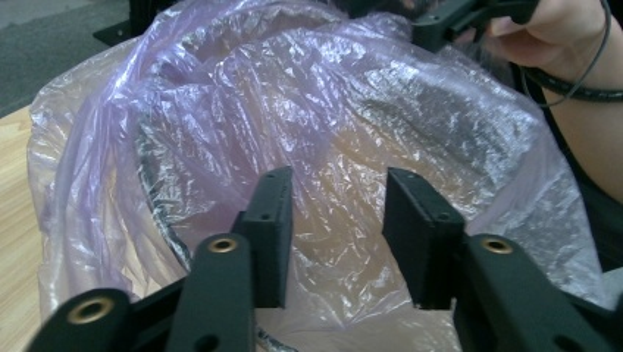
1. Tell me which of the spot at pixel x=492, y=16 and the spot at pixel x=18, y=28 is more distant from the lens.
the spot at pixel x=18, y=28
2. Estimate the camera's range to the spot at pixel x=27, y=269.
28.3 cm
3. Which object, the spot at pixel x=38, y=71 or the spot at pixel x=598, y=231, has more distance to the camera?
the spot at pixel x=38, y=71
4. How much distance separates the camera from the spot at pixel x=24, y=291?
27.3 cm
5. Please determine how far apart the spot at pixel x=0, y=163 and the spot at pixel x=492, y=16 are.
46.2 cm
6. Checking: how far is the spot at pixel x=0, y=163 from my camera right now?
33.2 cm
